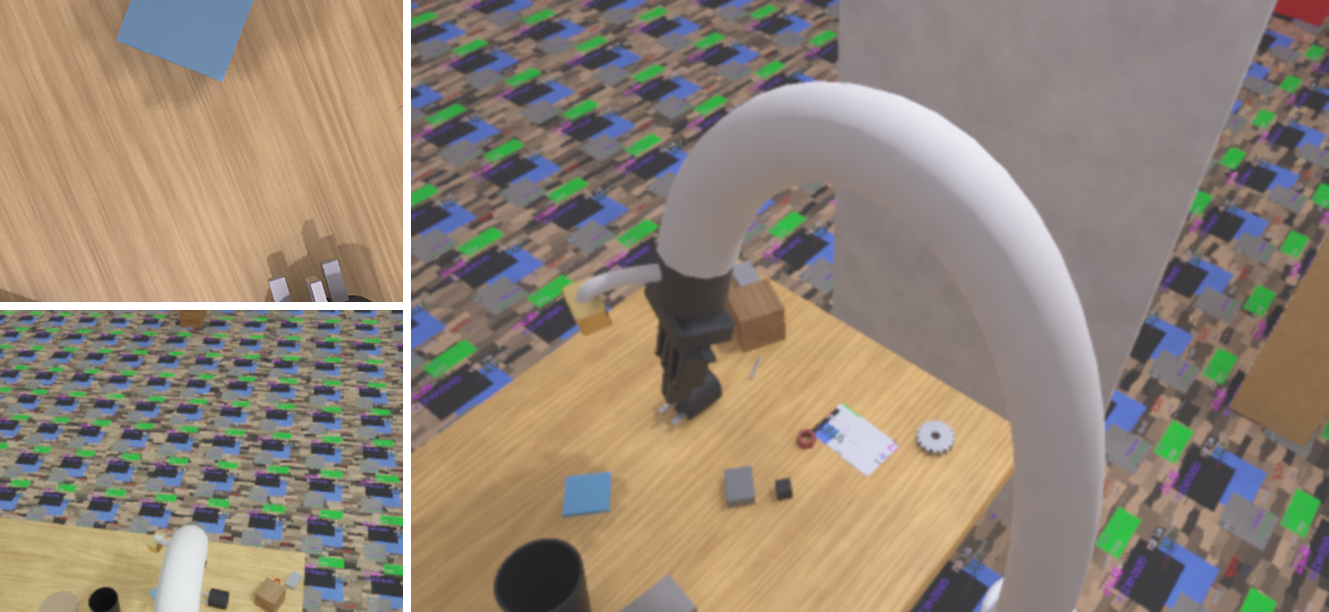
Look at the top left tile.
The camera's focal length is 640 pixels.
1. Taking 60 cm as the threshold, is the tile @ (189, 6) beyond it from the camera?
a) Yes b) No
b
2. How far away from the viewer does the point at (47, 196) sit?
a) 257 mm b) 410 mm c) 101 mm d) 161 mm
a
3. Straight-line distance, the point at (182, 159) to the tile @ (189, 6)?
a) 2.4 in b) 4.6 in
a
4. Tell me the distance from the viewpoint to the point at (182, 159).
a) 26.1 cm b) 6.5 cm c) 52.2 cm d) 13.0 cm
a
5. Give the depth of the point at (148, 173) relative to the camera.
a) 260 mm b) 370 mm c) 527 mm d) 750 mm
a
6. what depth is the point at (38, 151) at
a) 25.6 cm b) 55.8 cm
a
